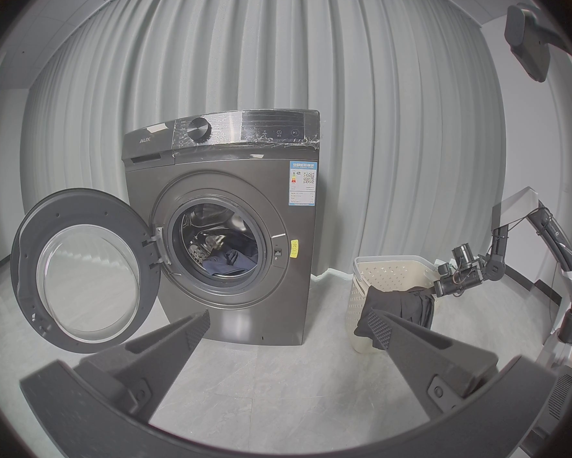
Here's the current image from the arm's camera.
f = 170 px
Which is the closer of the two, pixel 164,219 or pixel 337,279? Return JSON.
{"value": "pixel 164,219"}
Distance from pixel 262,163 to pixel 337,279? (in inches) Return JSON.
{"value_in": 37.9}
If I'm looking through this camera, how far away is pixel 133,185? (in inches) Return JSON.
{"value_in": 15.6}
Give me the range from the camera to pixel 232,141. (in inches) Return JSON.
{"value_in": 14.0}
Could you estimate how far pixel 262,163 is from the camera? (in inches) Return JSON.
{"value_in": 15.1}
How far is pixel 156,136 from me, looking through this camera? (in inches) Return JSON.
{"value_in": 13.7}
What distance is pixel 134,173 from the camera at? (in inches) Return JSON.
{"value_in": 15.1}
